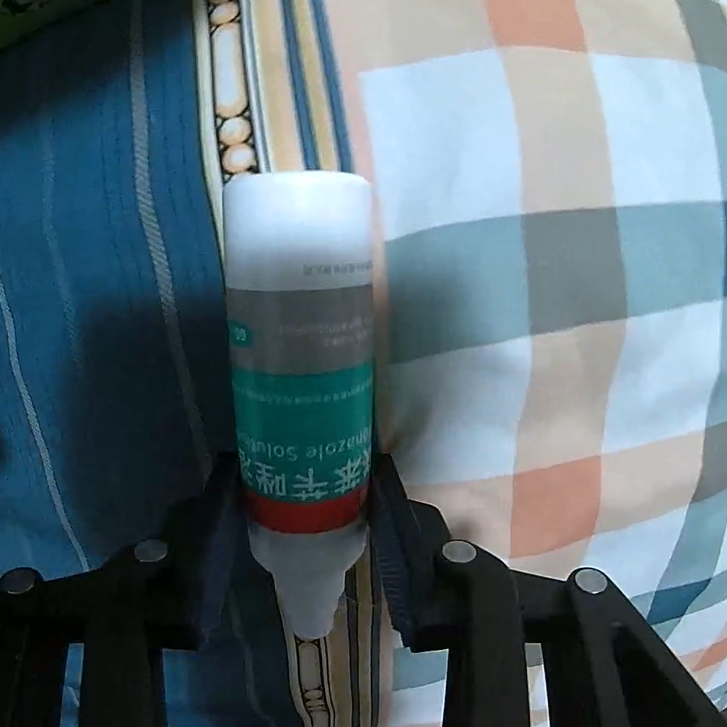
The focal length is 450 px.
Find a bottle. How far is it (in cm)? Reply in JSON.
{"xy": [303, 352], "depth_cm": 8.7}
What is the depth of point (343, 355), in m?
0.089
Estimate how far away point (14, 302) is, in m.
0.133
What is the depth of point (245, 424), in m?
0.096
